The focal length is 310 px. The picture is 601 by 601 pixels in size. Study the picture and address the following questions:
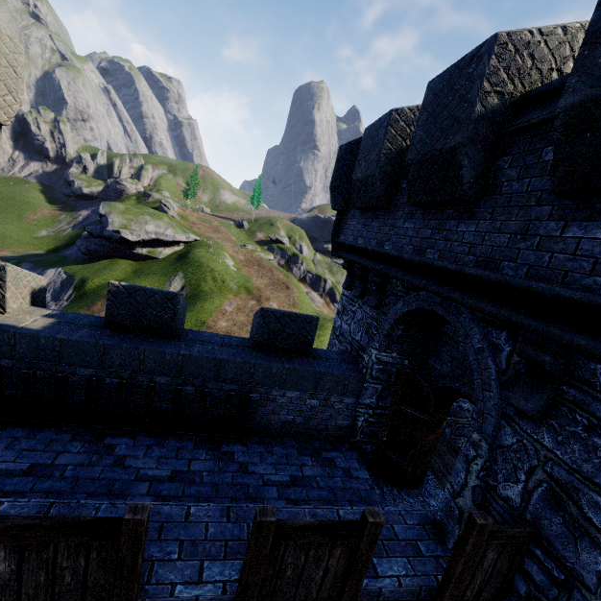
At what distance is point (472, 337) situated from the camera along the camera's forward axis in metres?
4.19

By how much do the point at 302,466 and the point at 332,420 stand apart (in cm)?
123

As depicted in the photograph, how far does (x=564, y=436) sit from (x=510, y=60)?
414 centimetres

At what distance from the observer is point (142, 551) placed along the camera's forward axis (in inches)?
89.2

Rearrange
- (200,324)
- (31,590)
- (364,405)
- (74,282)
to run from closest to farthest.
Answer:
1. (31,590)
2. (364,405)
3. (200,324)
4. (74,282)

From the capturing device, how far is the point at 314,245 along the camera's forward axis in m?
76.7

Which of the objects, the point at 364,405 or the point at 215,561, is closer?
the point at 215,561

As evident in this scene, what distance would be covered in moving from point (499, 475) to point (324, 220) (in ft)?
253

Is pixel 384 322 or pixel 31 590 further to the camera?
pixel 384 322

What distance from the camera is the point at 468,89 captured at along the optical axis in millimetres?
3764

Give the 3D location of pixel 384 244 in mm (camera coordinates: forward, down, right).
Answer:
(6313, -1151, 1725)

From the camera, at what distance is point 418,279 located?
509 cm

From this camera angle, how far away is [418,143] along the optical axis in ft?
15.4

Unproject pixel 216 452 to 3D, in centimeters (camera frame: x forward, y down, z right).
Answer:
(593, 295, -162)

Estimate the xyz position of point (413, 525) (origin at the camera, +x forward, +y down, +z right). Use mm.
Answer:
(4063, 2989, 1499)

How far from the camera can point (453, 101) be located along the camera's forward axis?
401 centimetres

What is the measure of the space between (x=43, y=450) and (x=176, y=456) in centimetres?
210

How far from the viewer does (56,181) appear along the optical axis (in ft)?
229

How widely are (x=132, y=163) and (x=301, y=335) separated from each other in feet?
273

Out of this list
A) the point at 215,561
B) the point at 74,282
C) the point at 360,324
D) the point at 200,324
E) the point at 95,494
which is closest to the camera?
the point at 215,561

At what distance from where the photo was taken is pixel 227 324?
3246cm

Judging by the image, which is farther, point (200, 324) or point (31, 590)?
point (200, 324)

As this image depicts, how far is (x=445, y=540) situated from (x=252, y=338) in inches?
189
